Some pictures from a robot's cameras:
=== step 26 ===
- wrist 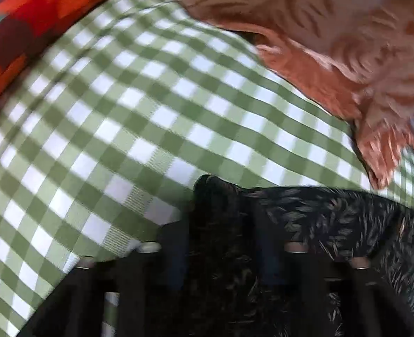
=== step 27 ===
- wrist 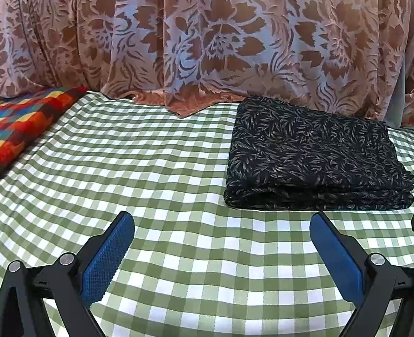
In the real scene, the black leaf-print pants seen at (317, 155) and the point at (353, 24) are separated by 32.8 cm, point to point.
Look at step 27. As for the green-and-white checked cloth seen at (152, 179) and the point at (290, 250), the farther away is the green-and-white checked cloth seen at (152, 179).
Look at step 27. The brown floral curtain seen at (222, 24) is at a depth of 39.3 cm.
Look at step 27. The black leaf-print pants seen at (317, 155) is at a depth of 25.8 cm.
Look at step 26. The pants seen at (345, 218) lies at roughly 14.0 cm from the camera.
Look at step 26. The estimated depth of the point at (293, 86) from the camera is 18.0 cm.
